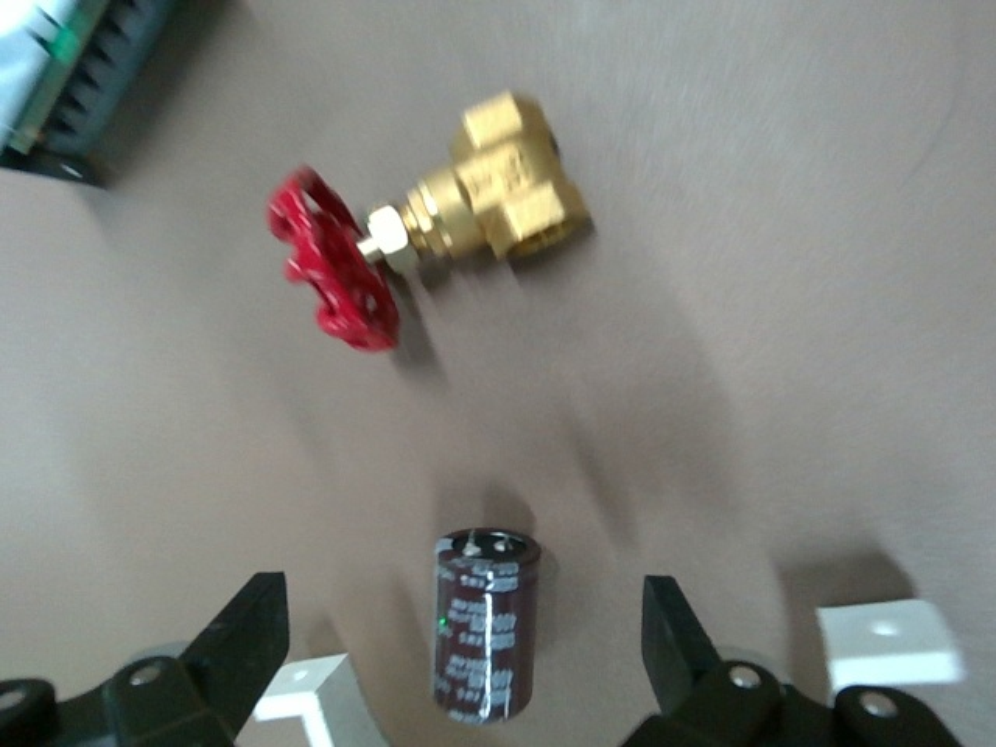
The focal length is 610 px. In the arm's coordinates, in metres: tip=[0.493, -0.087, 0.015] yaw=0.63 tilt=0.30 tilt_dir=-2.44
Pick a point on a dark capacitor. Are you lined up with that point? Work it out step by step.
Dark capacitor: at (487, 626)
Where the gripper would land: (465, 608)
Gap right in the picture ≈ 0.006 m
Gap up in the picture ≈ -0.003 m
Picture right, in the arm's axes = (cos(yaw), sin(yaw)) = (cos(0.63), sin(0.63)) = (0.808, 0.589)
Picture up, in the arm's axes = (-sin(yaw), cos(yaw)) = (-0.589, 0.808)
Move = gap right · picture right + gap up · picture up = 0.006 · (0.808, 0.589) + (-0.003) · (-0.589, 0.808) = (0.007, 0.001) m
New position = tip + move = (0.493, -0.087) + (0.007, 0.001) = (0.500, -0.086) m
Length of the move = √(0.007² + 0.001²) = 0.007 m
Lined up (within 0.02 m)? 0.007 < 0.02, so yes
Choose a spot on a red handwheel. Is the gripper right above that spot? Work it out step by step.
Red handwheel: at (330, 260)
Where the gripper would land: (465, 608)
Gap right in the picture ≈ -0.026 m
Gap up in the picture ≈ 0.093 m
Picture right, in the arm's axes = (cos(yaw), sin(yaw)) = (cos(0.63), sin(0.63)) = (0.808, 0.589)
Picture up, in the arm's axes = (-sin(yaw), cos(yaw)) = (-0.589, 0.808)
Move = gap right · picture right + gap up · picture up = -0.026 · (0.808, 0.589) + 0.093 · (-0.589, 0.808) = (-0.076, 0.060) m
New position = tip + move = (0.493, -0.087) + (-0.076, 0.060) = (0.417, -0.027) m
Length of the move = √((-0.076)² + 0.060²) = 0.097 m
Lined up (within 0.02 m)? 0.097 ≥ 0.02, so no
